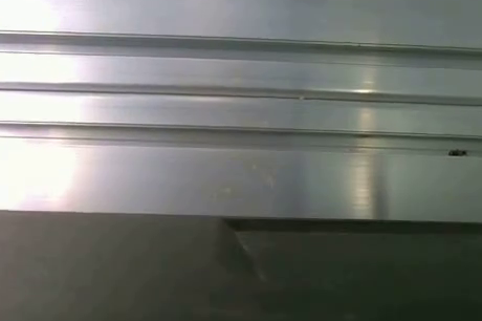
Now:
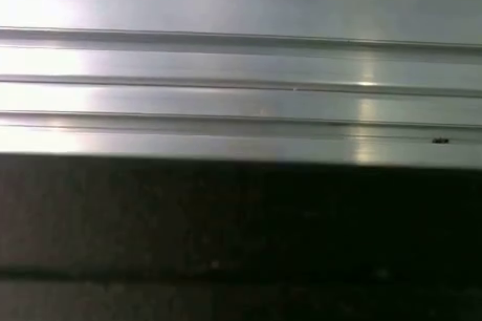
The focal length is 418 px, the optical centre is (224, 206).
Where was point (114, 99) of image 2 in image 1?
[113, 108]
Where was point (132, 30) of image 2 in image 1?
[131, 37]
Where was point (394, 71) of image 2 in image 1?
[400, 78]
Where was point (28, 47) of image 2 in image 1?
[26, 55]
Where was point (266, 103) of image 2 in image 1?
[268, 111]
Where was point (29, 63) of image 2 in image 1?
[27, 71]
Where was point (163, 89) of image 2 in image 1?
[163, 97]
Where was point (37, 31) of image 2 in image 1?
[34, 39]
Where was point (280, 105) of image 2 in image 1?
[282, 113]
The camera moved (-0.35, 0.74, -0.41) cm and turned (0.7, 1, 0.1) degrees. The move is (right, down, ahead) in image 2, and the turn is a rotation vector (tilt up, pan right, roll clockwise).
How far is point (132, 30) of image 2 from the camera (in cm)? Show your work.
In image 1: (131, 37)
Lens distortion: small
With the camera's turn undone = (131, 37) rotated by (-0.7, -1, -0.1) degrees = (123, 42)
Parallax in y = 42 − 30 = 12 px
Pixels from centre = 42 − 206 = -164 px
Depth = (focal length × move down − pixels from centre × move ahead) ÷ parallax = (418 × 0.74 − (-164) × (-0.41)) ÷ 12 = (309.32 − 67.24) ÷ 12 = 242.08 ÷ 12 = 20.2 cm
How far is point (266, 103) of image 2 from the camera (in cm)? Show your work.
In image 1: (268, 111)
Lens distortion: small
With the camera's turn undone = (268, 111) rotated by (-0.7, -1, -0.1) degrees = (260, 116)
Parallax in y = 116 − 103 = 13 px
Pixels from centre = 116 − 206 = -90 px
Depth = (focal length × move down − pixels from centre × move ahead) ÷ parallax = (418 × 0.74 − (-90) × (-0.41)) ÷ 13 = (309.32 − 36.9) ÷ 13 = 272.42 ÷ 13 = 21.0 cm
